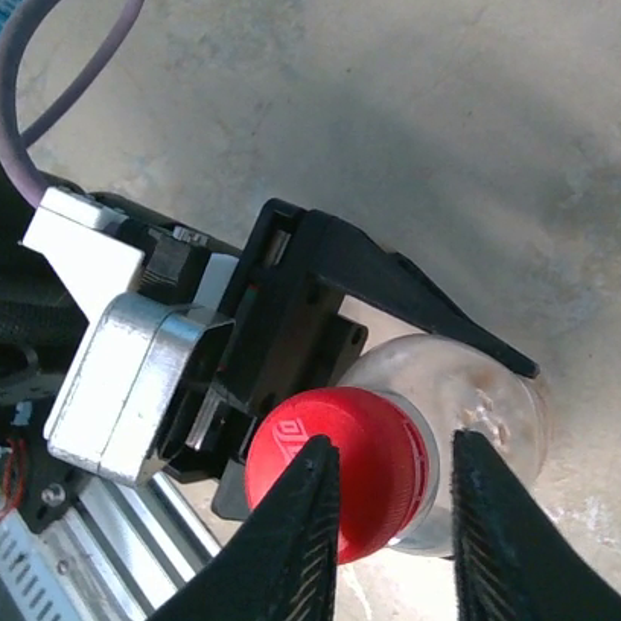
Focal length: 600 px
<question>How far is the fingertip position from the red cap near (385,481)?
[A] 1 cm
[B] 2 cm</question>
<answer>[A] 1 cm</answer>
